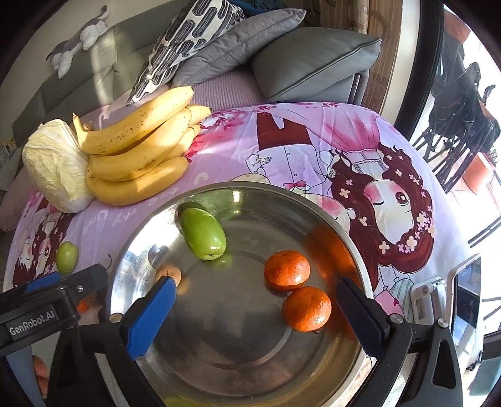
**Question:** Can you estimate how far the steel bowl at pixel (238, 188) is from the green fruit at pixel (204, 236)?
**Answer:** around 5.8 cm

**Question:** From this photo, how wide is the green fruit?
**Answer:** around 3.6 cm

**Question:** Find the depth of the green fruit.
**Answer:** around 16.4 cm

